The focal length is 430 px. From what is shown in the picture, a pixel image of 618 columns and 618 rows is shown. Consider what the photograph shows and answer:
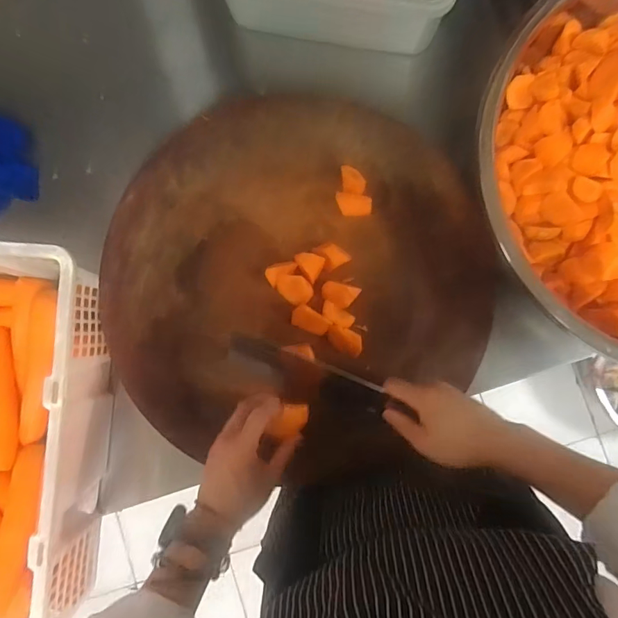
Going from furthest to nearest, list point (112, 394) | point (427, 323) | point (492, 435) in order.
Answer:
point (112, 394), point (427, 323), point (492, 435)

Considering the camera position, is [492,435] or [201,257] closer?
[492,435]

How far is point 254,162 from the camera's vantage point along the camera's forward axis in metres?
0.56

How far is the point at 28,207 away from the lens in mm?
661

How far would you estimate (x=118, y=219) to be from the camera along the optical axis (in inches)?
21.87

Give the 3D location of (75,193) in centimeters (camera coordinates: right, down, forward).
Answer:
(-35.4, -17.5, 65.9)

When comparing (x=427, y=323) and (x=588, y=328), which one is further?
(x=427, y=323)

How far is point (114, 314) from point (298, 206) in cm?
27.0

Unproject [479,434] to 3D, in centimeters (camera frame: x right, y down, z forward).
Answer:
(16.0, 11.7, 40.7)

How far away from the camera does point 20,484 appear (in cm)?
55.2

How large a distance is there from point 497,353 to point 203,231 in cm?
45.2

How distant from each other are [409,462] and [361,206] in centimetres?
30.4

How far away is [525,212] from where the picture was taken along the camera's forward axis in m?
0.54

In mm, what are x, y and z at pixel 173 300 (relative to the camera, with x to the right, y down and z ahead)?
(-170, -11, 545)

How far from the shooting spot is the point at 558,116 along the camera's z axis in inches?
20.38

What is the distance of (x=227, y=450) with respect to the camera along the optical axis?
1.465 ft

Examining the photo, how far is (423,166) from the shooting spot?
1.801 feet

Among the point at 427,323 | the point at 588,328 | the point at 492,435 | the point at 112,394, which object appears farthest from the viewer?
the point at 112,394

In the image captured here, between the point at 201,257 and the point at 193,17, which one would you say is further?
the point at 193,17

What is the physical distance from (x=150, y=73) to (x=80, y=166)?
17.4 cm

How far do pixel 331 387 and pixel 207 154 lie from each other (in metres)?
0.33

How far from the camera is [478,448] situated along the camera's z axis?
1.325 ft

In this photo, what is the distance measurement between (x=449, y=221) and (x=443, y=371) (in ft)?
0.60
